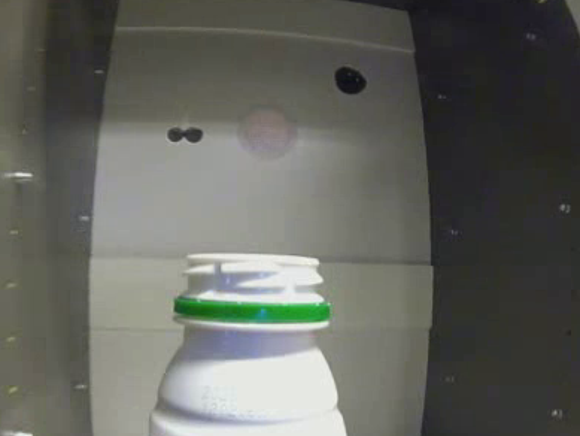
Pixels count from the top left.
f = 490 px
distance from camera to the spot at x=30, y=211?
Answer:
0.25m
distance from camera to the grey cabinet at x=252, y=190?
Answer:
0.48m
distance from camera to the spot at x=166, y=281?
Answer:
0.44m
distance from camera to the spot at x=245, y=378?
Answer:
0.09m
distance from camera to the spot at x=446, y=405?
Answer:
0.43m
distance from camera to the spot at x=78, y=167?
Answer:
0.37m
